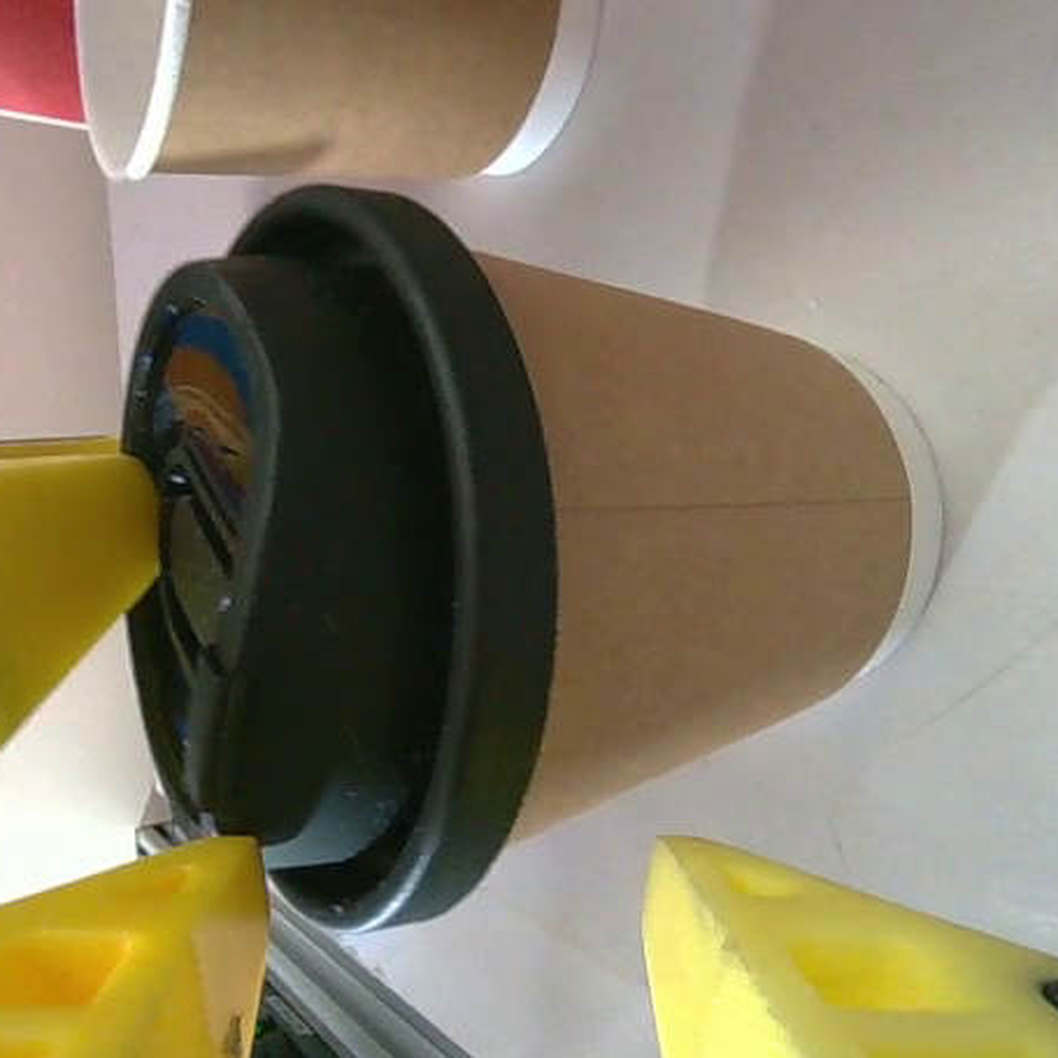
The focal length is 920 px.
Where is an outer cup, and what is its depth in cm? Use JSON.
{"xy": [261, 87], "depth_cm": 16.2}
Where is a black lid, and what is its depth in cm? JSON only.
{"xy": [345, 626], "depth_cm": 8.7}
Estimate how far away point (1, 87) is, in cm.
30.7
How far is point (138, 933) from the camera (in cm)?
7.1
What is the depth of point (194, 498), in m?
0.114
